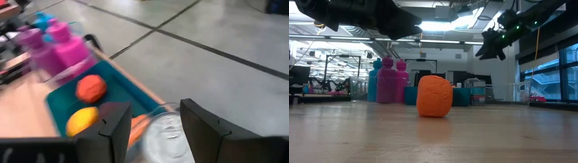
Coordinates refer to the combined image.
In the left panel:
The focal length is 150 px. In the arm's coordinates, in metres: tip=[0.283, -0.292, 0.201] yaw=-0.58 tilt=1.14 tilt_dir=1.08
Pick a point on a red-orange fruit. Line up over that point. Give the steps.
Red-orange fruit: at (91, 88)
Going straight down, the gripper lands at: (170, 159)
Error right in the image ≈ -0.175 m
Error up in the image ≈ 0.176 m
Image right, in the arm's axes = (cos(yaw), sin(yaw)) = (cos(-0.58), sin(-0.58)) = (0.836, -0.548)
Image up, in the arm's axes = (-sin(yaw), cos(yaw)) = (0.548, 0.836)
Move = error right × image right + error up × image up = -0.175 × (0.836, -0.548) + 0.176 × (0.548, 0.836) = (-0.050, 0.243) m
Target = tip + move = (0.283, -0.292) + (-0.050, 0.243) = (0.233, -0.049) m
Length of the move = √((-0.050)² + 0.243²) = 0.248 m
Lined up already (within 0.02 m)? 0.248 ≥ 0.02, so no
